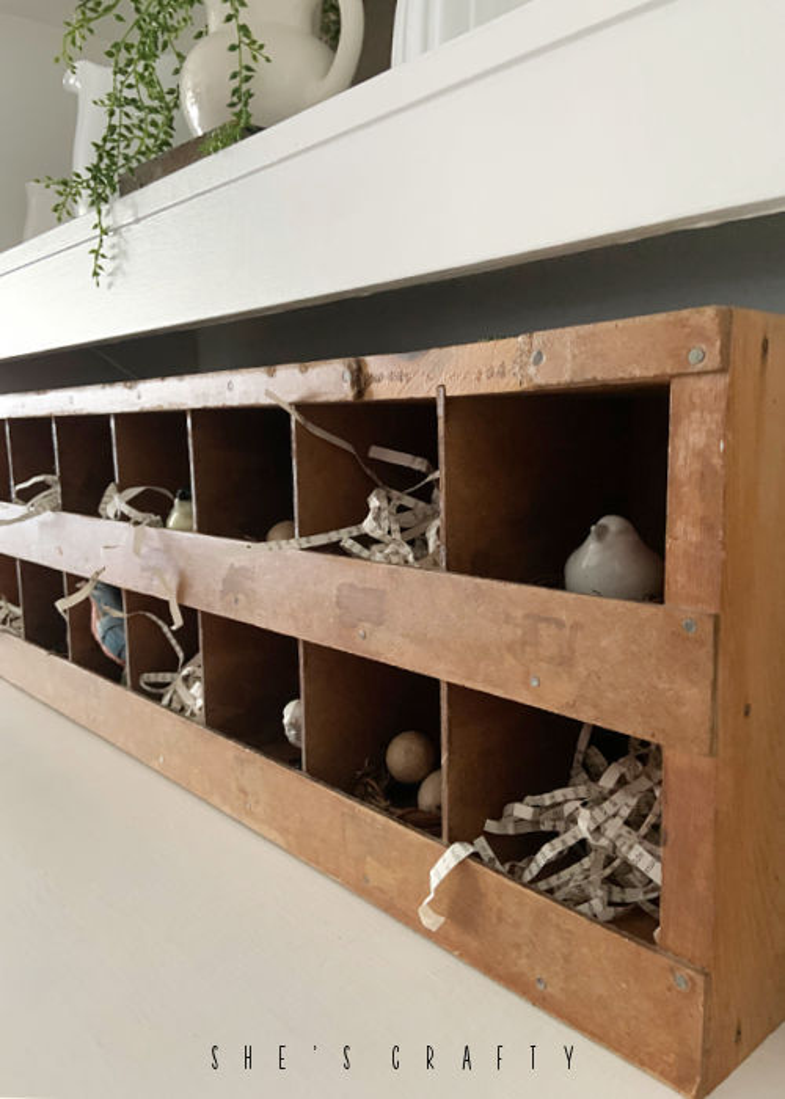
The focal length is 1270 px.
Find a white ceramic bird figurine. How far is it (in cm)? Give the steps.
Location: (614, 564)
Edge pixels: (570, 554), (663, 573)
Apparent span = √((663 - 570)² + (573 - 554)²) = 95 px
True span ≈ 4.3 cm
Depth = focal length × true span / apparent span = 1270 × 4.3 / 95 = 57.5 cm
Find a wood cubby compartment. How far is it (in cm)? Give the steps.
Location: (514, 771)
Edge pixels: (445, 683), (652, 941)
Apparent span = √((652 - 445)² + (941 - 683)²) = 331 px
True span ≈ 16.3 cm
Depth = focal length × true span / apparent span = 1270 × 16.3 / 331 = 62.5 cm
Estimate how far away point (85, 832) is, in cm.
75.3
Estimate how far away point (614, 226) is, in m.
0.539
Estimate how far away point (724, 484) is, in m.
0.500
